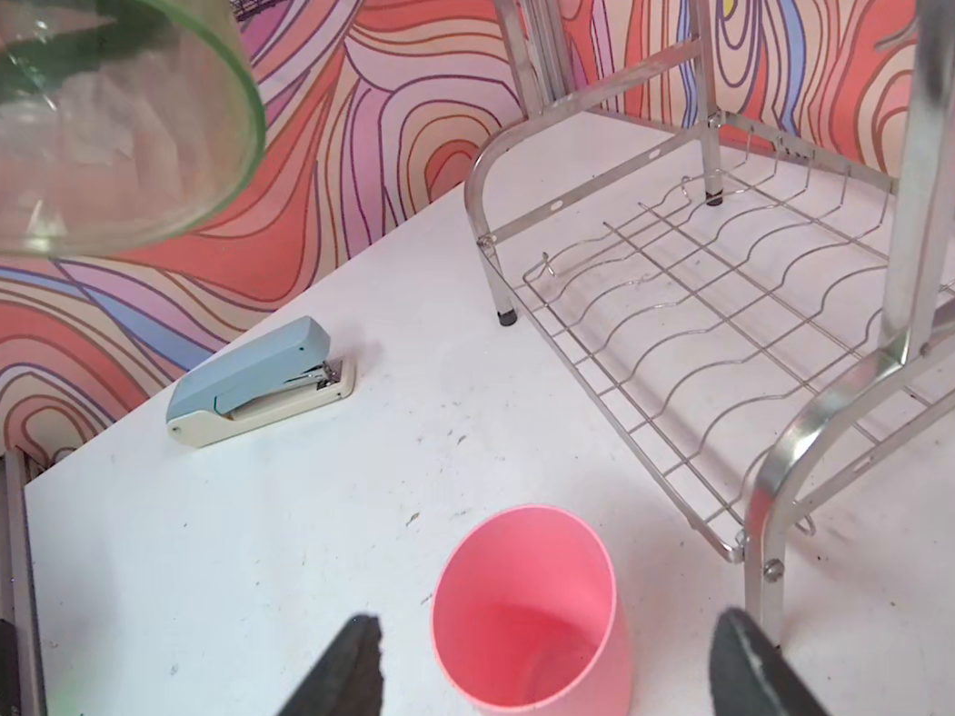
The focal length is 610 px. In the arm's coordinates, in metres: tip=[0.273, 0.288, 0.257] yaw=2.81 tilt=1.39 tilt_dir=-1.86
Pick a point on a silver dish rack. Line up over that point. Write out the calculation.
Silver dish rack: at (936, 36)
Going straight down, the gripper lands: below the picture
Offset right in the picture ≈ 0.116 m
Offset up in the picture ≈ 0.119 m
Picture right, in the arm's axes = (cos(yaw), sin(yaw)) = (cos(2.81), sin(2.81)) = (-0.946, 0.326)
Picture up, in the arm's axes = (-sin(yaw), cos(yaw)) = (-0.326, -0.946)
Move = offset right × picture right + offset up × picture up = 0.116 × (-0.946, 0.326) + 0.119 × (-0.326, -0.946) = (-0.149, -0.075) m
Target = tip + move = (0.273, 0.288) + (-0.149, -0.075) = (0.124, 0.213) m
Length of the move = √((-0.149)² + (-0.075)²) = 0.167 m
Lined up to begin with (within 0.02 m)? 0.167 ≥ 0.02, so no
